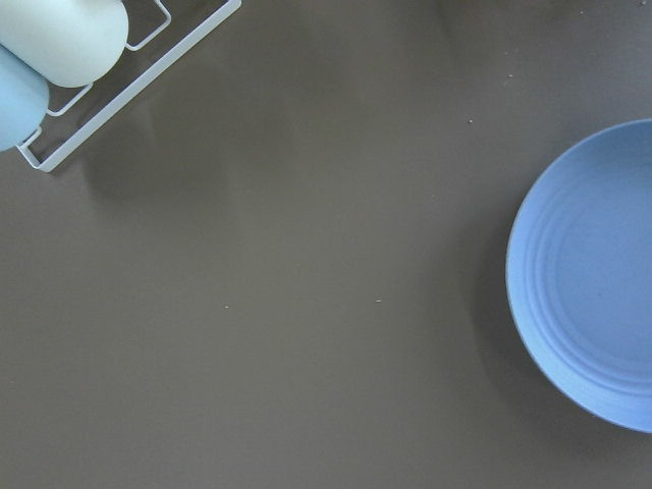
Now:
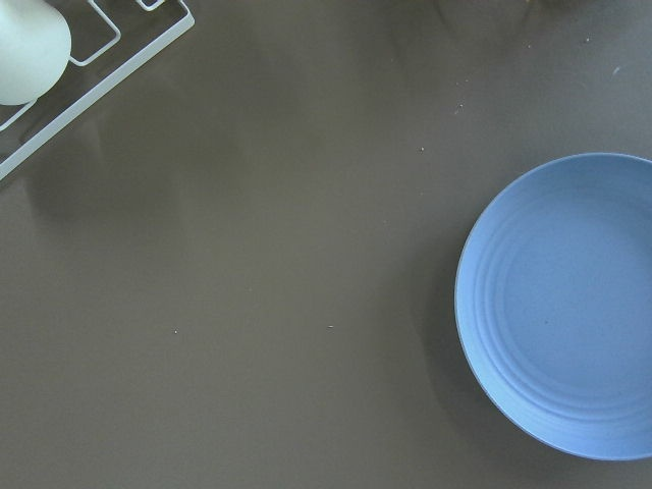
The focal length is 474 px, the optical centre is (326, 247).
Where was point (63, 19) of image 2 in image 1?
[120, 2]
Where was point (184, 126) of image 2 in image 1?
[232, 106]
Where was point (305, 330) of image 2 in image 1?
[353, 304]
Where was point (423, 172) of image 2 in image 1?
[471, 145]
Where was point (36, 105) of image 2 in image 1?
[92, 89]
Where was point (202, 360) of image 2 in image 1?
[253, 333]
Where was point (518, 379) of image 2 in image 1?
[571, 353]
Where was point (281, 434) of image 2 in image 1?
[331, 405]
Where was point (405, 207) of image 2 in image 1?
[453, 180]
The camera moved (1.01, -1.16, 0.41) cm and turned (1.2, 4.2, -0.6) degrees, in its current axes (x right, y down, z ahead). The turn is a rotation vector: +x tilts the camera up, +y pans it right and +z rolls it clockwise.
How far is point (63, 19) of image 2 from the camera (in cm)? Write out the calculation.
In image 1: (120, 2)
Lens distortion: small
Without the rotation = (120, 2) rotated by (-1.2, -4.2, 0.6) degrees = (82, 4)
Shift in x = 82 - 63 = 19 px
Pixels from centre = 82 - 326 = -244 px
Depth = (focal length · move right - pixels from centre · move ahead) / shift = (474 · 1.01 - (-244) · 0.41) / 19 = (478.74 - (-100.04)) / 19 = 578.78 / 19 = 30.5 cm
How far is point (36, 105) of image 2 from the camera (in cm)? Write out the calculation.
In image 1: (92, 89)
Lens distortion: small
Without the rotation = (92, 89) rotated by (-1.2, -4.2, 0.6) degrees = (51, 91)
Shift in x = 51 - 36 = 15 px
Pixels from centre = 51 - 326 = -275 px
Depth = (focal length · move right - pixels from centre · move ahead) / shift = (474 · 1.01 - (-275) · 0.41) / 15 = (478.74 - (-112.75)) / 15 = 591.49 / 15 = 39.4 cm
